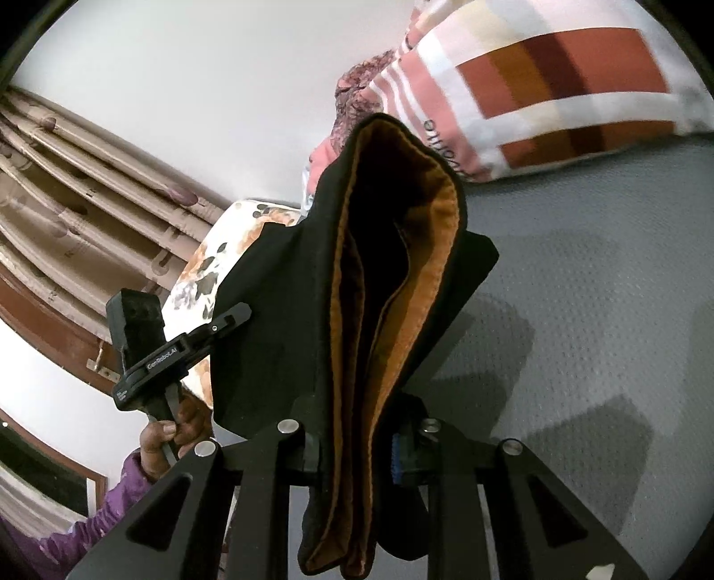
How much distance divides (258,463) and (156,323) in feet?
0.955

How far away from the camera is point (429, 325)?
0.076 meters

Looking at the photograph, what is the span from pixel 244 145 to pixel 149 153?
590mm

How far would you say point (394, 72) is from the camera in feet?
0.618

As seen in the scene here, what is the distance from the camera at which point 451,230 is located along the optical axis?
0.255ft

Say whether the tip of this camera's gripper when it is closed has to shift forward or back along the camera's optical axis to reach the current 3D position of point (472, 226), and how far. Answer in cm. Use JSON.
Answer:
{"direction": "forward", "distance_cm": 9.4}

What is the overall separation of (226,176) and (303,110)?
49.2 cm

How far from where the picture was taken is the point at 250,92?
414 mm

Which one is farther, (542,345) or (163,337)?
(163,337)

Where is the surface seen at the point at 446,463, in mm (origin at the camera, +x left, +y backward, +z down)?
(-24, -62, 43)

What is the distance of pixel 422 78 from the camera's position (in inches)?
6.62

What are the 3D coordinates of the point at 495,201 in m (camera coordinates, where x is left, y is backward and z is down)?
(-0.124, -0.212, -0.090)

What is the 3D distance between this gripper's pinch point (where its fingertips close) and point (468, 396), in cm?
8.1

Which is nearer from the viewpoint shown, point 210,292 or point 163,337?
point 163,337

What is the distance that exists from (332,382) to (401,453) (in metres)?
0.030

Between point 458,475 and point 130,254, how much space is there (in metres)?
1.147

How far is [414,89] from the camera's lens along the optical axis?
18.0 cm

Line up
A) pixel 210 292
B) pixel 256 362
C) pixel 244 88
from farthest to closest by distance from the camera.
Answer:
pixel 210 292, pixel 244 88, pixel 256 362

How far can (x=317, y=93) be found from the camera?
15.30 inches

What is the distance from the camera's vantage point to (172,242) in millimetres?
856

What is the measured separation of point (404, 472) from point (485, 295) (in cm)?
15.3

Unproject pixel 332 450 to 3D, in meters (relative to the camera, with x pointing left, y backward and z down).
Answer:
(0.007, -0.073, 0.044)

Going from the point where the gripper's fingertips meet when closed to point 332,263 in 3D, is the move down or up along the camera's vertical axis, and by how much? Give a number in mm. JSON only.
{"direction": "up", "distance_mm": 46}

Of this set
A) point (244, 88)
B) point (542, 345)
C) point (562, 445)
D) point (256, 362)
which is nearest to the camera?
point (562, 445)

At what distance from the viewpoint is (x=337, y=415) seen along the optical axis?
0.075 metres

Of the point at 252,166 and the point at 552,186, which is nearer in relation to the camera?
the point at 552,186

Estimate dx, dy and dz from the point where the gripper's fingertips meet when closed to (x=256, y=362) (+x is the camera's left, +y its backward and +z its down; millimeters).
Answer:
(96, -112, 20)
